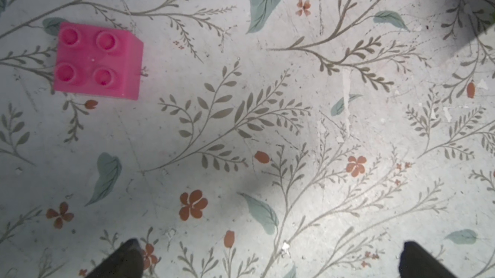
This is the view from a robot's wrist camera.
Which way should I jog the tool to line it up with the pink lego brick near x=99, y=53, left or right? left
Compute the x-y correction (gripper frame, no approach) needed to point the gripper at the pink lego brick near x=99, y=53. 88 mm to the left, 57 mm up
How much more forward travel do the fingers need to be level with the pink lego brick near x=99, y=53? 60 mm
